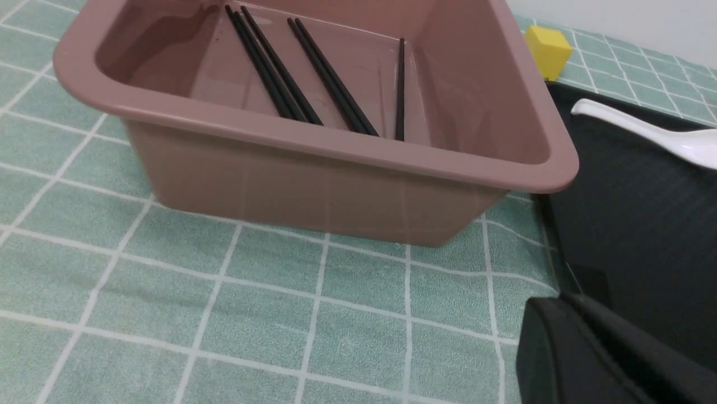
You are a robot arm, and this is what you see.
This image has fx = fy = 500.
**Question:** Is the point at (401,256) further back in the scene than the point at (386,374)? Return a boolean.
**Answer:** True

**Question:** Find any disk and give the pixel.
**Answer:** This photo doesn't show any disk.

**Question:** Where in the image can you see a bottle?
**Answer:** No bottle in view, so I can't say.

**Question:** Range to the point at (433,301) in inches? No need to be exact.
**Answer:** It's roughly 11 inches from the lens.

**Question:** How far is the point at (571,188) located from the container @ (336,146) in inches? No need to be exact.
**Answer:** Around 8 inches.

